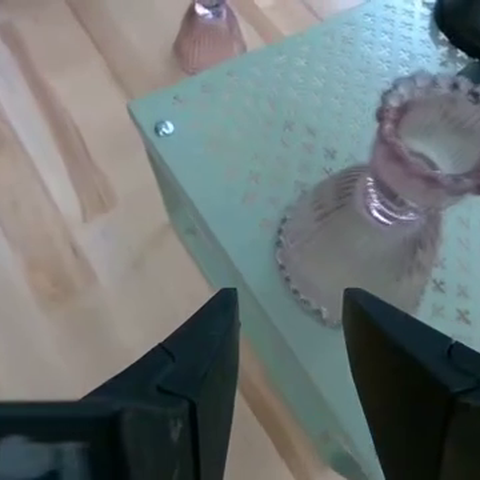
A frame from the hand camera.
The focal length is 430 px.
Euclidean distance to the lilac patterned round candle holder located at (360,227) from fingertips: 6.3 centimetres
